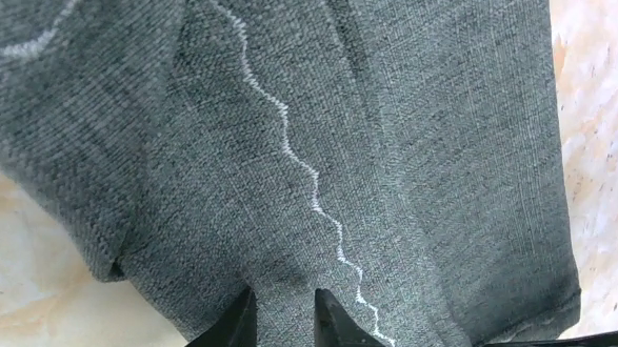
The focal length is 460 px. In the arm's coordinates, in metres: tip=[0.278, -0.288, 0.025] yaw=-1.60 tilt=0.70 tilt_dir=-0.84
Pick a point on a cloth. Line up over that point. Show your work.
Cloth: at (285, 141)
Going straight down, the gripper lands at: (276, 292)
Offset right in the picture ≈ 0.003 m
Offset up in the picture ≈ 0.051 m
Picture right, in the arm's axes = (cos(yaw), sin(yaw)) = (cos(-1.60), sin(-1.60)) = (-0.029, -1.000)
Picture up, in the arm's axes = (-sin(yaw), cos(yaw)) = (1.000, -0.029)
Move = offset right × picture right + offset up × picture up = 0.003 × (-0.029, -1.000) + 0.051 × (1.000, -0.029) = (0.051, -0.004) m
New position = tip + move = (0.278, -0.288) + (0.051, -0.004) = (0.329, -0.292) m
Length of the move = √(0.051² + (-0.004)²) = 0.051 m
Lined up already (within 0.02 m)? 0.051 ≥ 0.02, so no
